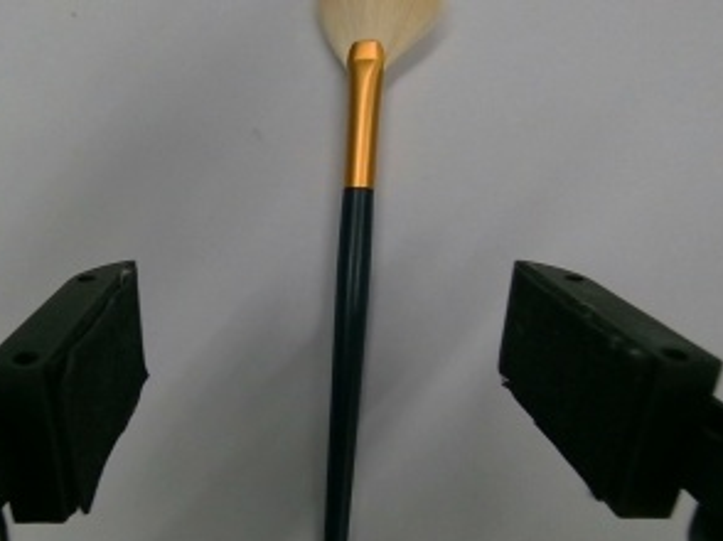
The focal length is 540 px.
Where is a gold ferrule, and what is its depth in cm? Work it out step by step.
Pixel: (367, 52)
Opposite edges: (362, 185), (365, 40)
Span in pixels = √((365 − 362)² + (185 − 40)²) = 145 px
Real span ≈ 3.4 cm
Depth = focal length × real span / span in pixels = 540 × 3.4 / 145 = 12.7 cm
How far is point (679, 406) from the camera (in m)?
0.07
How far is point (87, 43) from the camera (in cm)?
13.6
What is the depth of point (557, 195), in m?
0.13
